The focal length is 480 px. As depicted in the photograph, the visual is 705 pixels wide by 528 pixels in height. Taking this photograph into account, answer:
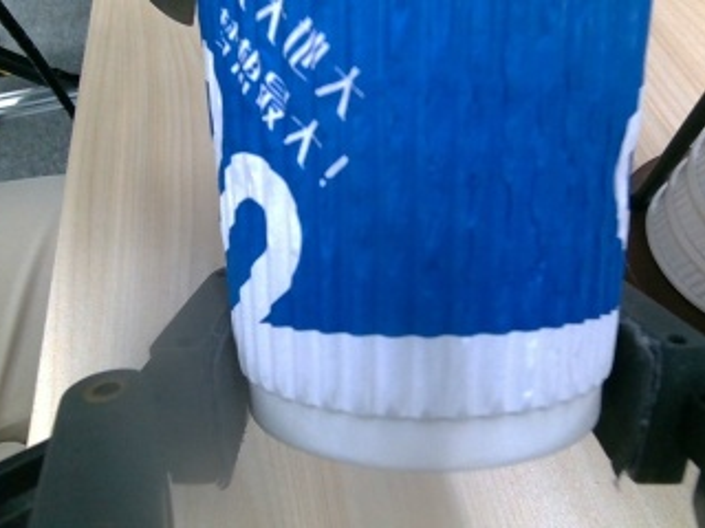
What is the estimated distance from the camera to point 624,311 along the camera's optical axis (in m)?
0.079

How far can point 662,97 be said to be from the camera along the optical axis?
0.238m

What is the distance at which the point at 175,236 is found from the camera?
21.2cm

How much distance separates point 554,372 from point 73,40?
179.5cm

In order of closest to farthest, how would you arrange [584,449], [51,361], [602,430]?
[602,430] < [584,449] < [51,361]

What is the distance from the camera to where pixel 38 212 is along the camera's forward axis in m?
0.326

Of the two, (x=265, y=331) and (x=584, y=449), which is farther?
(x=584, y=449)

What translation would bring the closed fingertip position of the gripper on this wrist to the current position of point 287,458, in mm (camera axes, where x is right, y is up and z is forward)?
(-33, -60, 51)

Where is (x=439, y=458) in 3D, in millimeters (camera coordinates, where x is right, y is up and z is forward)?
(11, -26, 63)

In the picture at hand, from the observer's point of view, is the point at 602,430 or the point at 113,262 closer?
the point at 602,430

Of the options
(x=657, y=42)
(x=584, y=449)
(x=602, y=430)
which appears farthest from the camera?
(x=657, y=42)

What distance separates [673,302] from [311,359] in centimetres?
16.1

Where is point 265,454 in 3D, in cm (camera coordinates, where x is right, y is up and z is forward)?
(-3.0, -6.5, 16.4)

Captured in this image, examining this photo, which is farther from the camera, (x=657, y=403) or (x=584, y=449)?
(x=584, y=449)

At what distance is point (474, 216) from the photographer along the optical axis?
55 mm

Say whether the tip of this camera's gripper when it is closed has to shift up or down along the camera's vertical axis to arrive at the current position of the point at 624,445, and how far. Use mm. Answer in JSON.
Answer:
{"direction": "down", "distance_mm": 22}

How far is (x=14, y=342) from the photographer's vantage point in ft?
0.967

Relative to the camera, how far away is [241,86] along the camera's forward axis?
5.8 centimetres

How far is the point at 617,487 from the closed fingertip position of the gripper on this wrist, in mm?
108

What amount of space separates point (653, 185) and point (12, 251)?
0.358 m

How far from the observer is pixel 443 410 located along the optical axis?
0.200ft

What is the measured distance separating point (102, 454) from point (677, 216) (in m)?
0.185

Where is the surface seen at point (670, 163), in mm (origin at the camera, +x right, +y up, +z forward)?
(115, 36, 169)

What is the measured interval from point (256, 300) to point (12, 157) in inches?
57.86

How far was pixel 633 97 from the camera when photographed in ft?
0.186

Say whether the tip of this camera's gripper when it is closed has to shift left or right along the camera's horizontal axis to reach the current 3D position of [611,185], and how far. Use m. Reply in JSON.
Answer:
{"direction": "right", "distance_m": 0.021}

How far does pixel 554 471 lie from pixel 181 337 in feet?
0.445
